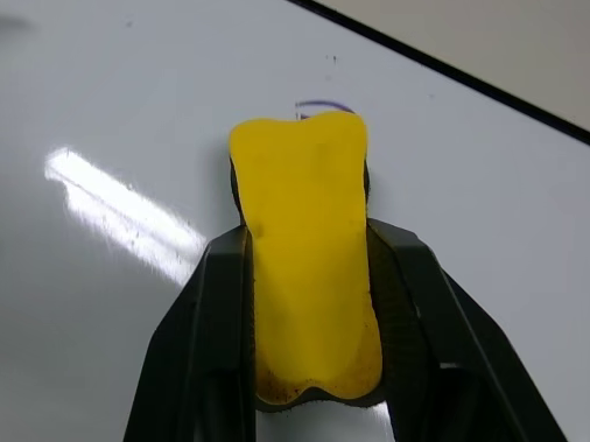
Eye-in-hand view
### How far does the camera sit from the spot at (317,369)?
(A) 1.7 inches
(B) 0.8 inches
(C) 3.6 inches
C

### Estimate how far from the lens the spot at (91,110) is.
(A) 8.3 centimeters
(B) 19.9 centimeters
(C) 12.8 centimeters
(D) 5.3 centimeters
C

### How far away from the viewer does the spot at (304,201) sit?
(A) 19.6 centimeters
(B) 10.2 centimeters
B

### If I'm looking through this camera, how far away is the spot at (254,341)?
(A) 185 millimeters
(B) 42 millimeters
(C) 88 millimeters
C

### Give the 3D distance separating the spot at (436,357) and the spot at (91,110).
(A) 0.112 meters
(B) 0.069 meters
A

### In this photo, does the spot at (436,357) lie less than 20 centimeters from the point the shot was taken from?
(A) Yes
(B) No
A

